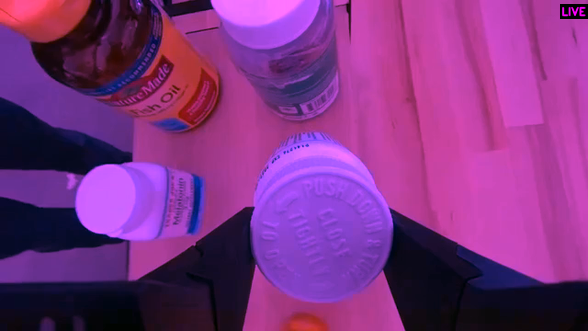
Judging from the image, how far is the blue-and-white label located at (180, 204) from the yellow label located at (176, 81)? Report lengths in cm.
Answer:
8.2cm
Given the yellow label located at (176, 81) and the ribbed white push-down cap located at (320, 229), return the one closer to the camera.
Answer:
the ribbed white push-down cap
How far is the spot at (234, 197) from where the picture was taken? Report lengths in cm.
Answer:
23.6cm
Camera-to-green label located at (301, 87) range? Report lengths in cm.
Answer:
17.5cm
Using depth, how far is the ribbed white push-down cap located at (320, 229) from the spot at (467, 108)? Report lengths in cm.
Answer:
35.1cm
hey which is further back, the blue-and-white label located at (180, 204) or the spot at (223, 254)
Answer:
the blue-and-white label located at (180, 204)
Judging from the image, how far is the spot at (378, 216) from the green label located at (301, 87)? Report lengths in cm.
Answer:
11.2cm
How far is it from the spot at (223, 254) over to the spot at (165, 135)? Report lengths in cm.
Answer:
21.4cm
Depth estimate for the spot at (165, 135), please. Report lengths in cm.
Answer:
25.7cm
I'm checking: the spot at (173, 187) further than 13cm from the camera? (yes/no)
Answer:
yes
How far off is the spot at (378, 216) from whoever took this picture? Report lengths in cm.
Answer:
8.3cm
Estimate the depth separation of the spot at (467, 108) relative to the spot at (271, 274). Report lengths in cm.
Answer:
26.9cm
